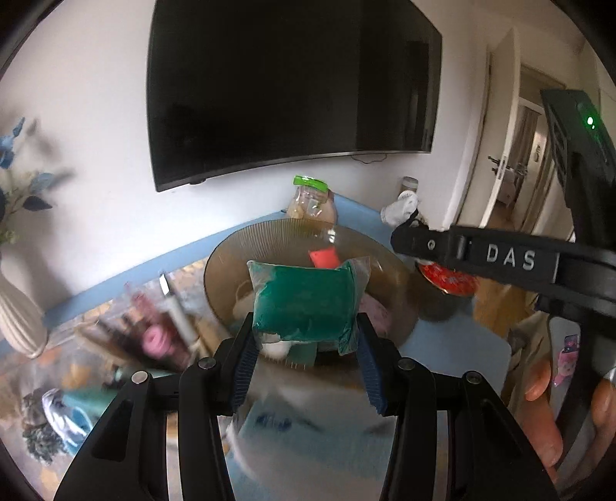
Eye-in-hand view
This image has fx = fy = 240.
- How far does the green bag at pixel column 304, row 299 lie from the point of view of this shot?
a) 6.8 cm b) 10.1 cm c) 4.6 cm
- b
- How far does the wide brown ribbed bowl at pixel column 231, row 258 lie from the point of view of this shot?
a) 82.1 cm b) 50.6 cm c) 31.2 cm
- c
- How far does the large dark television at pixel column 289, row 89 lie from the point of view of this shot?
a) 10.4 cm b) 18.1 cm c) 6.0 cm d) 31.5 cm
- d
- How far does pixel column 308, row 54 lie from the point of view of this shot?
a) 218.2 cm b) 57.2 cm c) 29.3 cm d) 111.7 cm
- c
